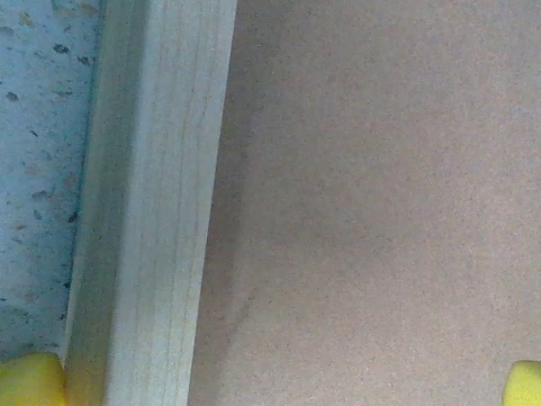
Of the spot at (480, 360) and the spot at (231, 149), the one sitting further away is the spot at (480, 360).
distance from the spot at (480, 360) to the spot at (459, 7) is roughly 15.0 cm
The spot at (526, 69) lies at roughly 18.7 cm from the camera.
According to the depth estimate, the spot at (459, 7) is 16.4 cm from the camera.
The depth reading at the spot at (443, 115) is 16.5 cm.
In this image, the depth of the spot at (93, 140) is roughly 9.1 cm.
